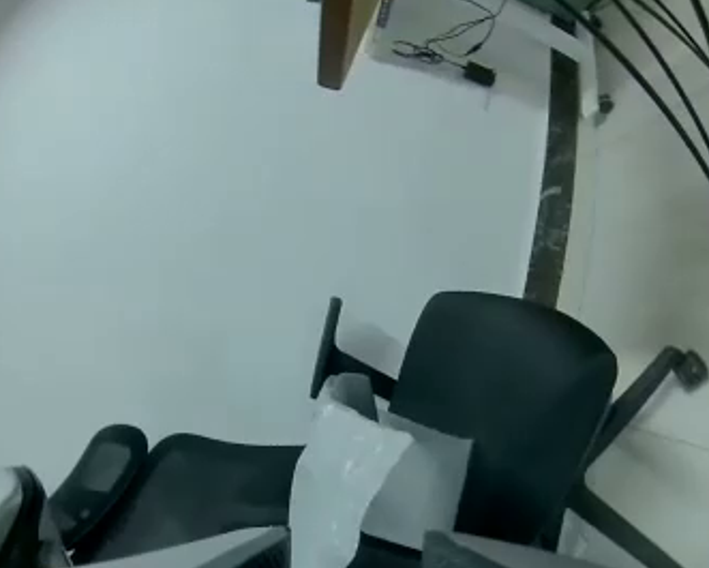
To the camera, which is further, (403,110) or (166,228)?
(403,110)

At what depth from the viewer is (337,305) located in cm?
69.8

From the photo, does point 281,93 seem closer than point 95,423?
No

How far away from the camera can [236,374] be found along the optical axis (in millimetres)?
758

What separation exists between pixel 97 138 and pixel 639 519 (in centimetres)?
170.8

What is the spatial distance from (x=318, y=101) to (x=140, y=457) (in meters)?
1.019

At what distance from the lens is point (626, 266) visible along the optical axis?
2.249 ft

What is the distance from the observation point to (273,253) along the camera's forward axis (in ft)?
2.706

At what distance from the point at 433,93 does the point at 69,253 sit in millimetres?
1140

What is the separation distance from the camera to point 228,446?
2.167 ft

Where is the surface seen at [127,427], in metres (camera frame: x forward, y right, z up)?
(0.599, -0.528, -0.300)

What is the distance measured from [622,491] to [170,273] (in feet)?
3.995

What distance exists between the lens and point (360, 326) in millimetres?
819

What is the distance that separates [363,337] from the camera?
815 millimetres

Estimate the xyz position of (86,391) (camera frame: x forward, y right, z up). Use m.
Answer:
(0.699, -0.735, -0.249)

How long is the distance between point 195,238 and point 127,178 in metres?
0.290

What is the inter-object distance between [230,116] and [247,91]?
96 millimetres

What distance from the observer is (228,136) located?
0.865 meters

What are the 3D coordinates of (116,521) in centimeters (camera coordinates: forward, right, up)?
(40.9, -45.4, -40.9)

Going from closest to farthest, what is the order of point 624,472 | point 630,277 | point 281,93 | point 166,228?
point 624,472 < point 630,277 < point 166,228 < point 281,93

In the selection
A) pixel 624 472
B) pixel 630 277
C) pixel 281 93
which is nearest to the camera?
pixel 624 472

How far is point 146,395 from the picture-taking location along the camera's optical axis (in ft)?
2.355

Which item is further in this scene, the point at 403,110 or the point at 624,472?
the point at 403,110
